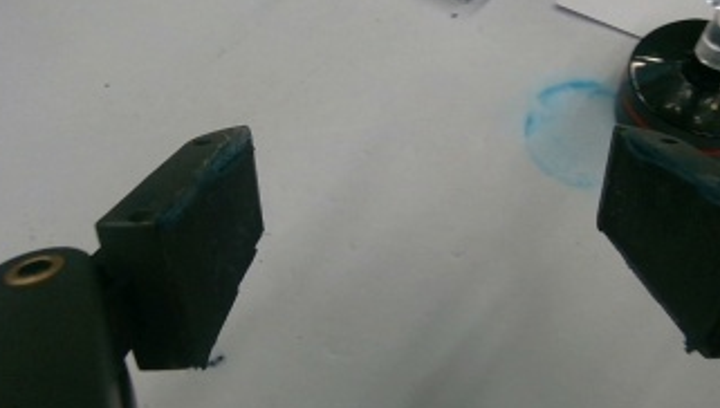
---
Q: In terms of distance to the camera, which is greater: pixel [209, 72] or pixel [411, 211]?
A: Pixel [209, 72].
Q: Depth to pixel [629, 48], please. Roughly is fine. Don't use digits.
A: Nineteen centimetres.
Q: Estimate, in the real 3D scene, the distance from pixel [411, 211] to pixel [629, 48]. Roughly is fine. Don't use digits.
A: Twelve centimetres.
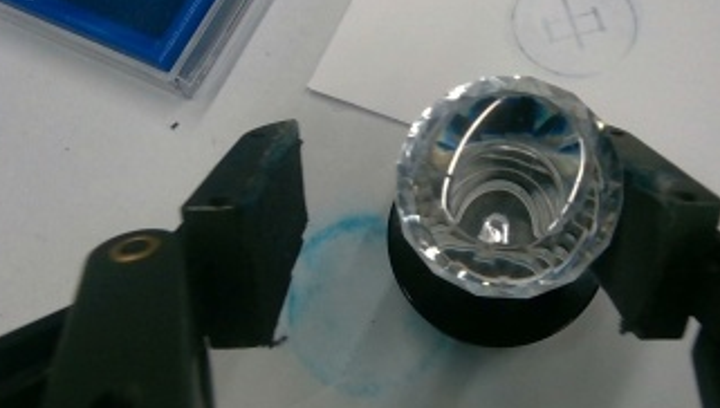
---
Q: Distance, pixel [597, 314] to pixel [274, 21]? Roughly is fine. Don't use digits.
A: Fourteen centimetres.
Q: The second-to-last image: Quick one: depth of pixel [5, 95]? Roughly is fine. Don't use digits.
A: Twenty-five centimetres.
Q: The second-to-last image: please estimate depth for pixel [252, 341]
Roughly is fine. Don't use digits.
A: Sixteen centimetres.
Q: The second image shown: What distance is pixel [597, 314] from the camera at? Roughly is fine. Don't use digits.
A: Thirteen centimetres.
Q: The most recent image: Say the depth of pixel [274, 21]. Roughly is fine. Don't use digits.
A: Sixteen centimetres.
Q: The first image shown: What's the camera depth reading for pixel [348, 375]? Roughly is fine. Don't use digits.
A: Fifteen centimetres.
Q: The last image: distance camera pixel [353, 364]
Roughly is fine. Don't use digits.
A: Thirteen centimetres.
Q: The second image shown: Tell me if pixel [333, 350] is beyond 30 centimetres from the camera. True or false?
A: False.
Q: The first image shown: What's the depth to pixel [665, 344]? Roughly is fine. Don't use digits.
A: Fourteen centimetres.
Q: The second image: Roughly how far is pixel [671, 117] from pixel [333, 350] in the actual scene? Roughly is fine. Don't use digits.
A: Twelve centimetres.
